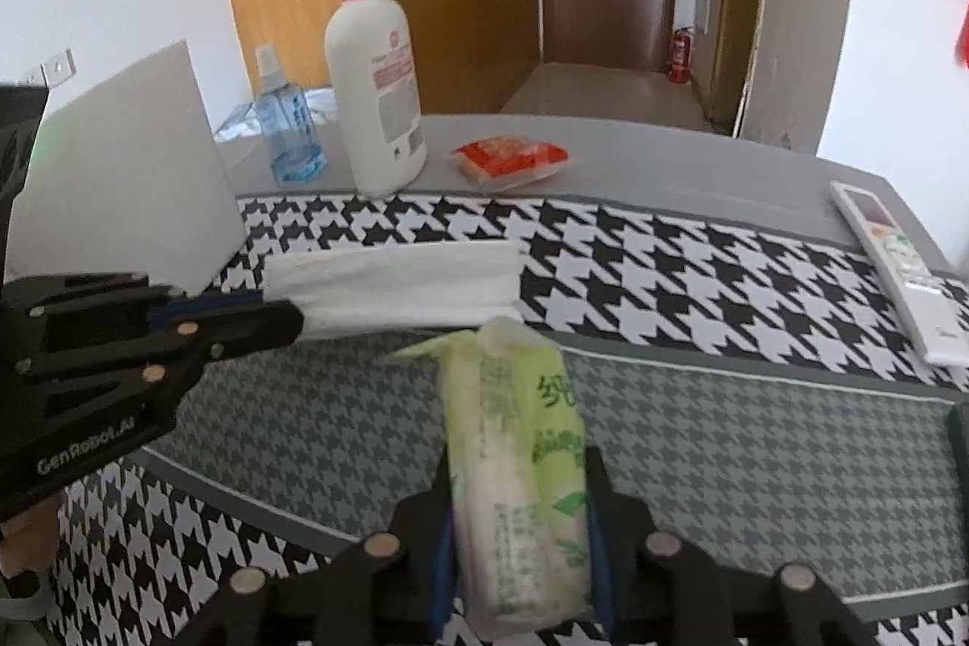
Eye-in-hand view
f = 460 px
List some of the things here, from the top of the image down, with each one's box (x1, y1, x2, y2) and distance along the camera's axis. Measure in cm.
red fire extinguisher: [668, 28, 693, 84]; 282.3 cm
blue spray bottle: [255, 44, 326, 185]; 30.1 cm
red snack packet: [454, 135, 569, 192]; 29.4 cm

